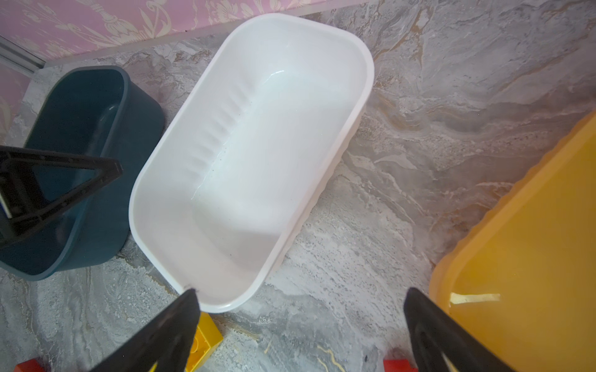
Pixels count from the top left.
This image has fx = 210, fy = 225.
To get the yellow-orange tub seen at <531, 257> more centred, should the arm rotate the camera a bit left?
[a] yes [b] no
[b]
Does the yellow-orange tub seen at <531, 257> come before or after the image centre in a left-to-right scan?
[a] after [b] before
[a]
